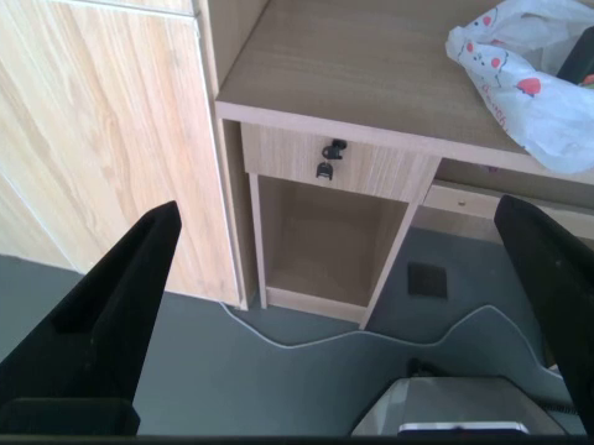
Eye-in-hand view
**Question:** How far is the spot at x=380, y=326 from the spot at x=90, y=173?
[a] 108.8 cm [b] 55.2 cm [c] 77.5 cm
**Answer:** [c]

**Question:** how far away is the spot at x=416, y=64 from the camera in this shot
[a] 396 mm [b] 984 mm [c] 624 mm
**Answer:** [c]

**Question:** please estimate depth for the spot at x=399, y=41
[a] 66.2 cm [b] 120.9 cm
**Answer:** [a]

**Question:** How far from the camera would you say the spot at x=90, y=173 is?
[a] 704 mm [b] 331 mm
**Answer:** [a]

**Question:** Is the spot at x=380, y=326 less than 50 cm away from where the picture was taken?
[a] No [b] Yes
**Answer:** [a]

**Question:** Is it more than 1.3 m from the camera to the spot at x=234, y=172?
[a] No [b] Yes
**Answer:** [a]

